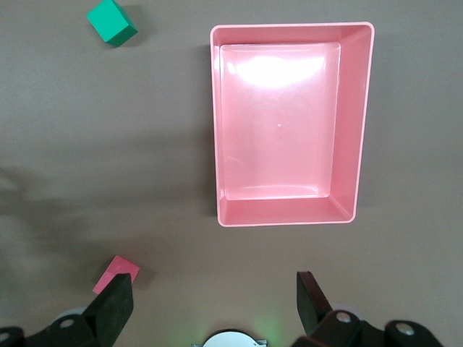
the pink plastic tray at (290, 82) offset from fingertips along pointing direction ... 0.38 m
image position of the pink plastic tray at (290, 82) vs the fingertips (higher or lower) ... higher
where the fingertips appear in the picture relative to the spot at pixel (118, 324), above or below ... above
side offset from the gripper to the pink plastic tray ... 0.12 m right
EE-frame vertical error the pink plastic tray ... 0.19 m up
